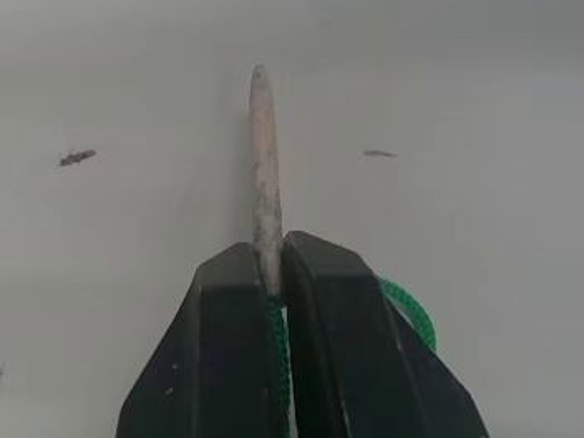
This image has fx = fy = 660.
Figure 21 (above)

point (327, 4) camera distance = 155mm
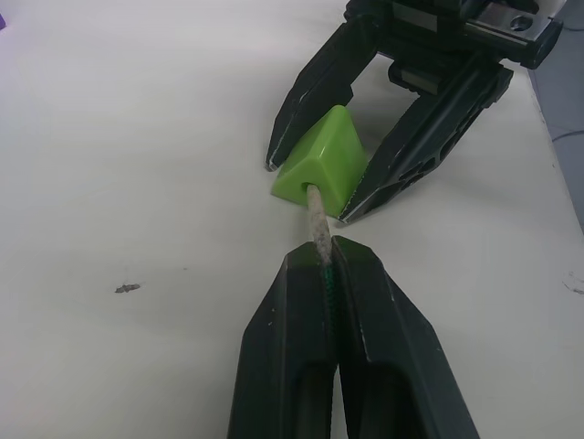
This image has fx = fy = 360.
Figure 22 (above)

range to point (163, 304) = 115mm
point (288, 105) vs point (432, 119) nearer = Point (432, 119)
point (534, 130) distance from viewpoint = 183mm
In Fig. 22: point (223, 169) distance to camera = 151mm
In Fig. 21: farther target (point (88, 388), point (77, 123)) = Point (77, 123)
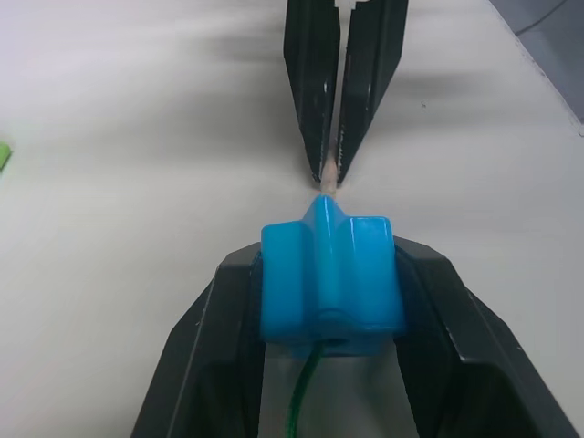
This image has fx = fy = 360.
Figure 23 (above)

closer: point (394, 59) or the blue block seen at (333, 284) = The blue block seen at (333, 284)
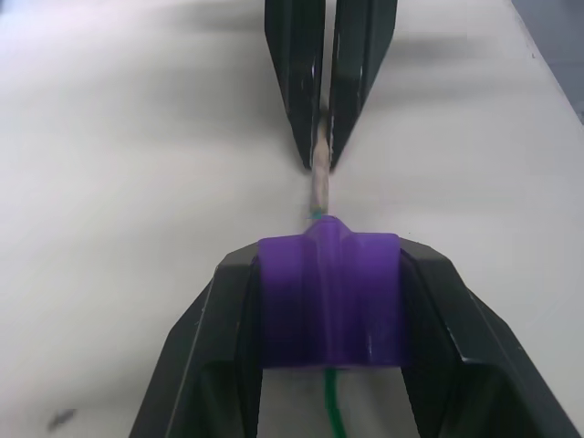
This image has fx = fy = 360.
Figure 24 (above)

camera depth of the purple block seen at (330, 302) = 72mm
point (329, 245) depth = 78mm
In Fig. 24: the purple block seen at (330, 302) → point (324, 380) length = 26mm
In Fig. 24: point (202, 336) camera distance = 60mm
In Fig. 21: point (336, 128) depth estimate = 134mm
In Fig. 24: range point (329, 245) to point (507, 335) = 36mm
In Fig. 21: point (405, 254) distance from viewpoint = 118mm
